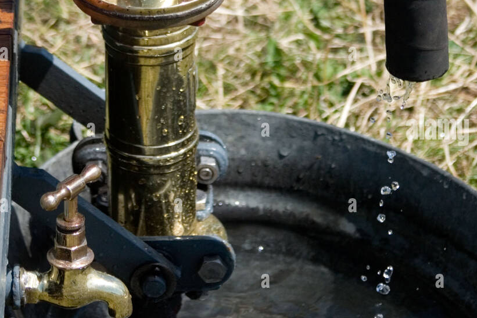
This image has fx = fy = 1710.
the brass cylinder depth (from camera) ... 1.36 m
more distant of the surface at (33,245) / the brass pipe fitting located at (72,259) ... The surface at (33,245)
the surface at (334,265) z-depth ... 1.61 m
the surface at (278,200) distance to camera ... 1.66 m
depth of the surface at (134,20) ... 1.28 m
